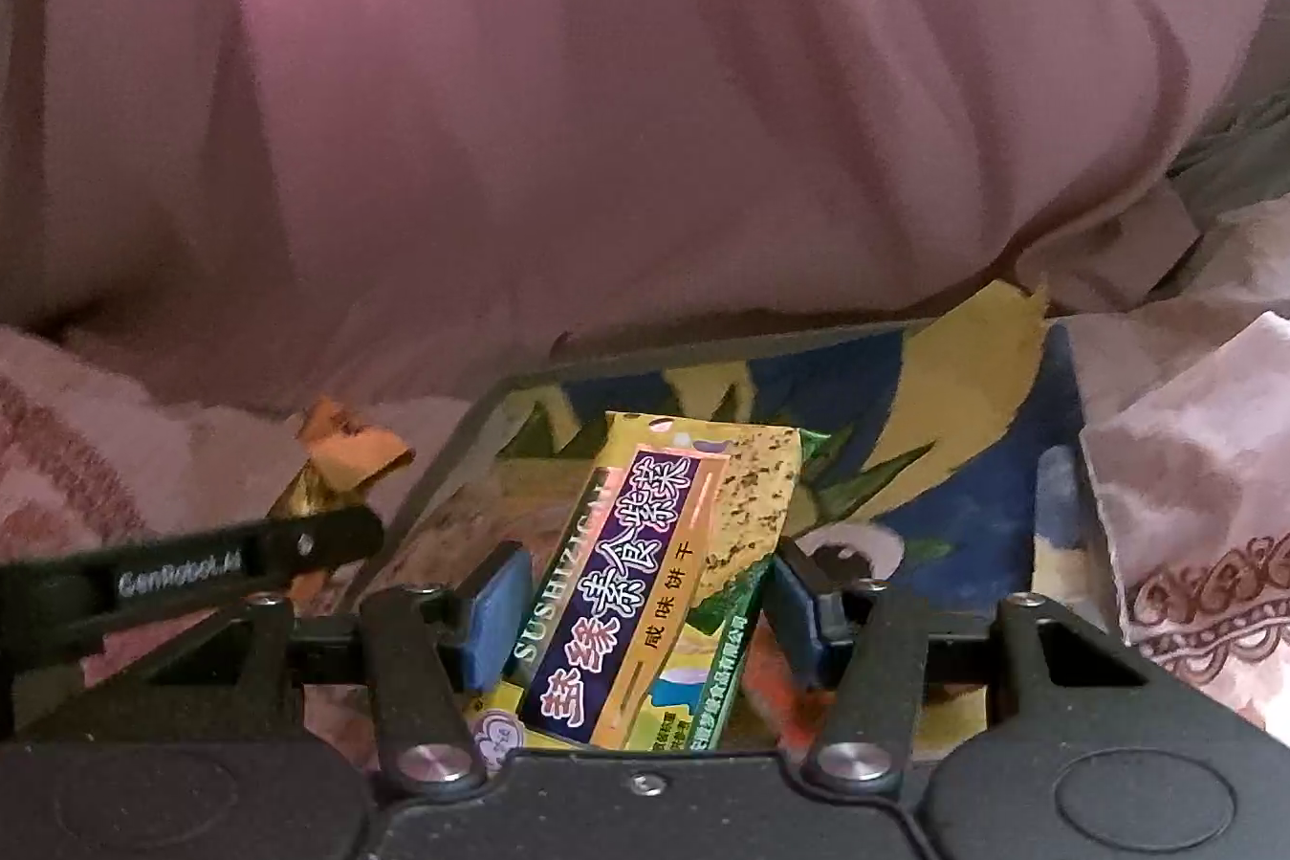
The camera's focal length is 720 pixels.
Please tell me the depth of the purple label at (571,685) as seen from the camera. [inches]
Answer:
4.5
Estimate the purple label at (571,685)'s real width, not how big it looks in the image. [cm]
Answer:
1.4
